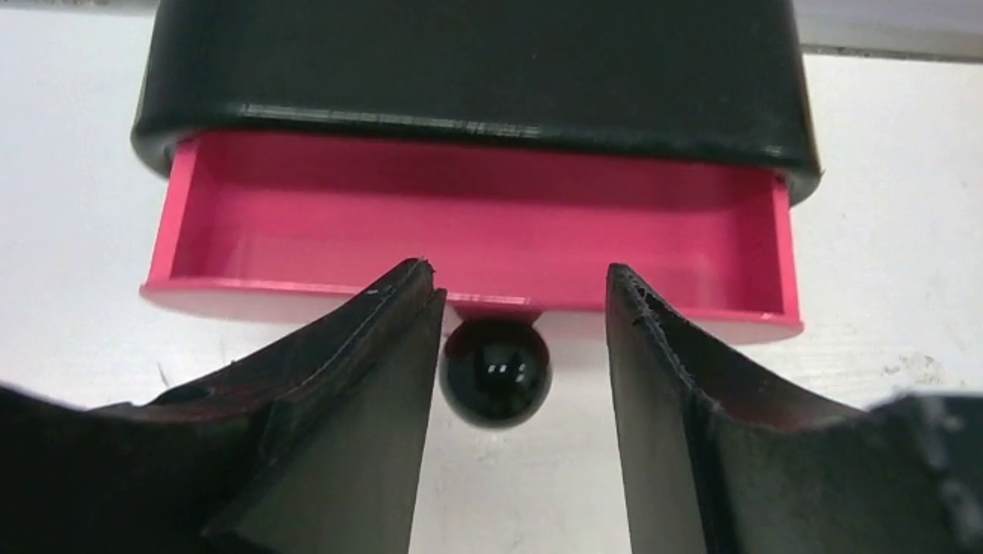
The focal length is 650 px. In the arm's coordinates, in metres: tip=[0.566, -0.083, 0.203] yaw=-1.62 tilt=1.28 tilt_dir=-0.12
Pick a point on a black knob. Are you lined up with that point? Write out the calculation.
Black knob: pixel (498, 373)
Going straight down, the gripper lands at: (501, 297)
Gap right in the picture ≈ 0.001 m
Gap up in the picture ≈ -0.019 m
Picture right, in the arm's axes = (cos(yaw), sin(yaw)) = (cos(-1.62), sin(-1.62)) = (-0.049, -0.999)
Picture up, in the arm's axes = (-sin(yaw), cos(yaw)) = (0.999, -0.049)
Move = gap right × picture right + gap up × picture up = 0.001 × (-0.049, -0.999) + (-0.019) × (0.999, -0.049) = (-0.019, 0.000) m
Target = tip + move = (0.566, -0.083) + (-0.019, 0.000) = (0.547, -0.083) m
Length of the move = √((-0.019)² + 0.000²) = 0.019 m
Lined up (within 0.02 m)? 0.019 < 0.02, so yes
